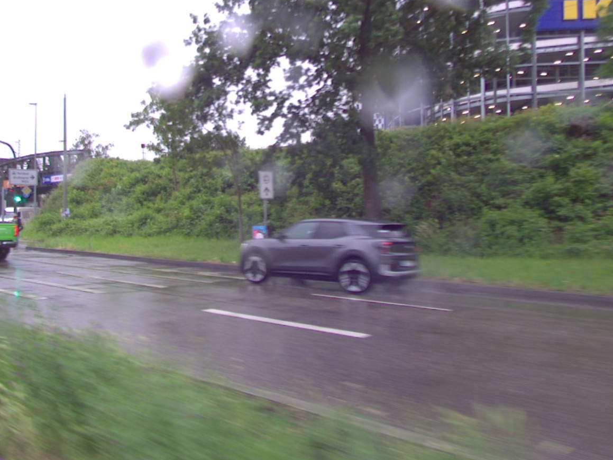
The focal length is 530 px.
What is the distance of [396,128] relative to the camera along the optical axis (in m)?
31.7

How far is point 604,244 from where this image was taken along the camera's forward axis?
1701 cm

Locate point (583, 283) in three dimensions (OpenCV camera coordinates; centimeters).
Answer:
(592, 110, 1211)

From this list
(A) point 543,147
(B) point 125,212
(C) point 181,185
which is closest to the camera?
(A) point 543,147

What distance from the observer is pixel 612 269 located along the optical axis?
14226 millimetres

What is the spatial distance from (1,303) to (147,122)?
2021cm

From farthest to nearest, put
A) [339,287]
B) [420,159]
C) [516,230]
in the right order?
1. [420,159]
2. [516,230]
3. [339,287]

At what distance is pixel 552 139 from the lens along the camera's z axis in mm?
24007

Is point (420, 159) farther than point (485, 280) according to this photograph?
Yes

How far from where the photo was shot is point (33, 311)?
2817 cm

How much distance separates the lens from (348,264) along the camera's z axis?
37.0ft

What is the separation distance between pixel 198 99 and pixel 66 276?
347 inches

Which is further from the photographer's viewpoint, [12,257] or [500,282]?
[12,257]

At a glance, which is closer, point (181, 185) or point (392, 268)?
point (392, 268)

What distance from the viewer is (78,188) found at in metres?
44.8

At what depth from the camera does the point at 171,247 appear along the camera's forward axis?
24232 mm

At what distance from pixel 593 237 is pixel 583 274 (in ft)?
16.9

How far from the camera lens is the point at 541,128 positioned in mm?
24635

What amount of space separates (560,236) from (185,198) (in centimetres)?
2234

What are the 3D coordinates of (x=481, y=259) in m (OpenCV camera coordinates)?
(5.70, 0.90, 18.09)

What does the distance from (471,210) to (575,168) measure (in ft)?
14.0

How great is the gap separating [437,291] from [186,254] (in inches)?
481

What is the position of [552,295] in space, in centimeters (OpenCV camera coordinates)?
(493, 126, 1129)
